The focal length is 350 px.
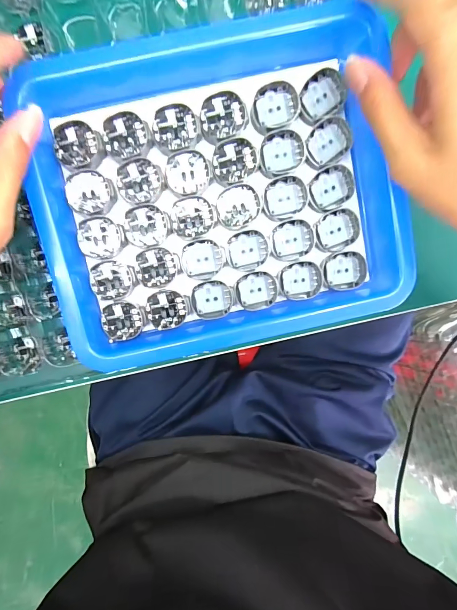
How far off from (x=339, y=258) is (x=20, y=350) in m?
0.235

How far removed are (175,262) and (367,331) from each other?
23.2 centimetres

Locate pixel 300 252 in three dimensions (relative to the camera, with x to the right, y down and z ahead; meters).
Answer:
(0.047, -0.033, 0.237)

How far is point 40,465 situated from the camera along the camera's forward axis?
0.924 metres

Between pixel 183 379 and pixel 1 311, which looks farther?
pixel 183 379

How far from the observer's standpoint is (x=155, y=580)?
0.255m

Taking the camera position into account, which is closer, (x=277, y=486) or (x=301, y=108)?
(x=301, y=108)

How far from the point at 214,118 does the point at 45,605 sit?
355 mm

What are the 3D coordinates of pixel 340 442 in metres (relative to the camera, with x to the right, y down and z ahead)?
(0.122, 0.151, 0.371)

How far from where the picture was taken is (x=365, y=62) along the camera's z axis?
0.204 m

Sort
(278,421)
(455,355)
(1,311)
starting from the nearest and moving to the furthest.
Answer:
(1,311) < (278,421) < (455,355)

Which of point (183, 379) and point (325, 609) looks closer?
point (325, 609)

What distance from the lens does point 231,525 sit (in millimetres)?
291

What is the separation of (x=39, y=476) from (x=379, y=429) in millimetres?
961

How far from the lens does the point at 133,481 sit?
1.119ft

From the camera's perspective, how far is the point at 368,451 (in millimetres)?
368

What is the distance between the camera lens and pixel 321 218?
23.7 cm

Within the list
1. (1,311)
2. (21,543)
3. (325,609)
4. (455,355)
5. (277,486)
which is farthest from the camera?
(21,543)

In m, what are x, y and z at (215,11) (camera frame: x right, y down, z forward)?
(-0.009, -0.196, 0.260)

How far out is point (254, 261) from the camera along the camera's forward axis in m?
0.235

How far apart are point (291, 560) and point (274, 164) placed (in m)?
0.275

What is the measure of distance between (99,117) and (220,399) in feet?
0.934

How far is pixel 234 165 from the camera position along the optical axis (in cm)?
22.9
